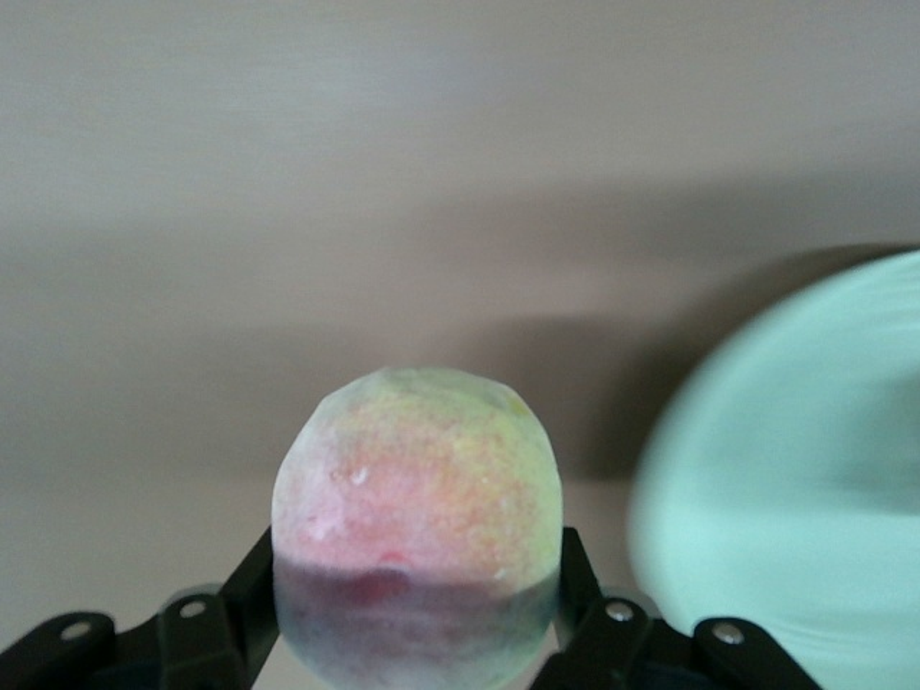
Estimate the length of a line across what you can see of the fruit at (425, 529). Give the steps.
True size ≈ 6.8 cm
Edges: (272, 529), (561, 529)
Size in the image = 561 - 272 = 289 px
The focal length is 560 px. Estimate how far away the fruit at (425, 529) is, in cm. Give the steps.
Depth = focal length · true size / size in the image = 560 · 6.8 / 289 = 13.2 cm
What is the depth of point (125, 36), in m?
0.22
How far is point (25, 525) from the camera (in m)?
0.31
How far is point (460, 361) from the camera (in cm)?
25.4
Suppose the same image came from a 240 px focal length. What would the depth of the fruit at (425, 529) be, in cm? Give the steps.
Depth = focal length · true size / size in the image = 240 · 6.8 / 289 = 5.6 cm
